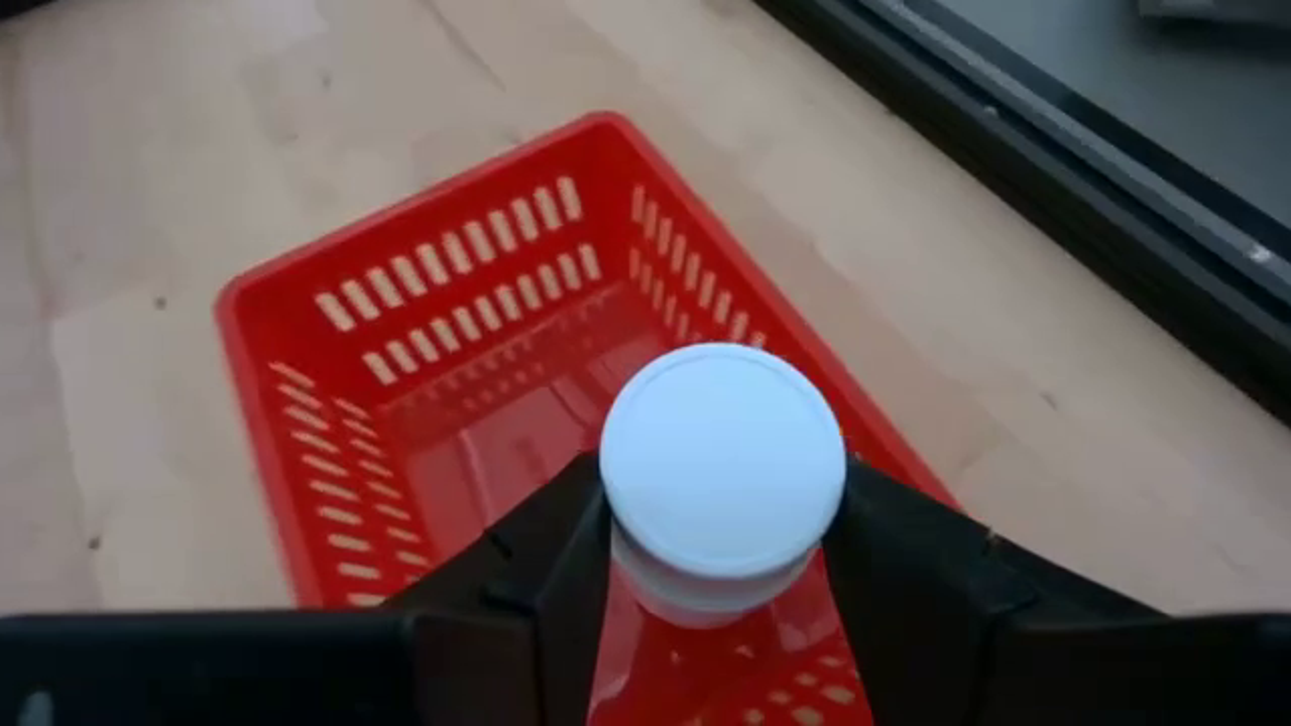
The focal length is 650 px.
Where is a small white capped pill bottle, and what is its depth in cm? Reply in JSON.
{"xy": [723, 480], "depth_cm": 9.0}
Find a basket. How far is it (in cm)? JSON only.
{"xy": [402, 343], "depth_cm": 18.7}
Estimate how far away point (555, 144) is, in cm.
17.0
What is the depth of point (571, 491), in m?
0.09
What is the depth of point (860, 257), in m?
0.22
